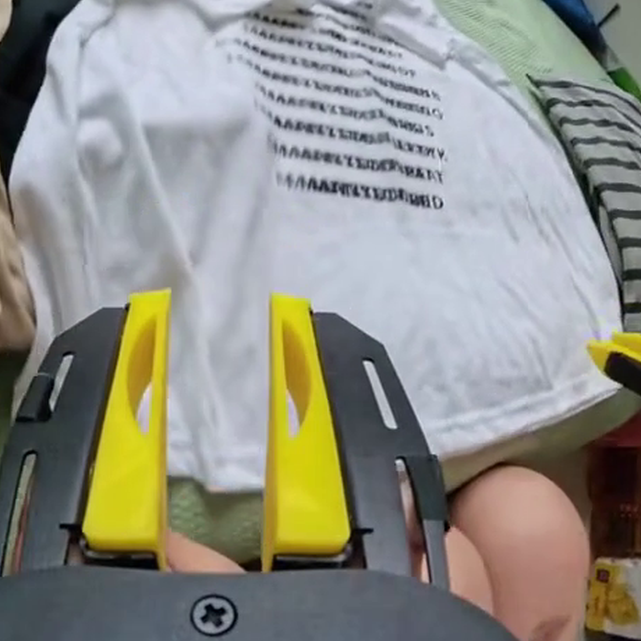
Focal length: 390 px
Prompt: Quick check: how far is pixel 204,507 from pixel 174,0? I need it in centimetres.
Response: 44.1

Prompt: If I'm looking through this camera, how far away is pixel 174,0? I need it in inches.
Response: 11.3

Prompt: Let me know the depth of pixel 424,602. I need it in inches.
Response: 2.1

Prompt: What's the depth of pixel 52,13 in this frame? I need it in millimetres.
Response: 193

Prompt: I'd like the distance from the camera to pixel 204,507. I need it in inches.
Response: 8.2

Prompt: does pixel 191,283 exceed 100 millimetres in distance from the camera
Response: yep

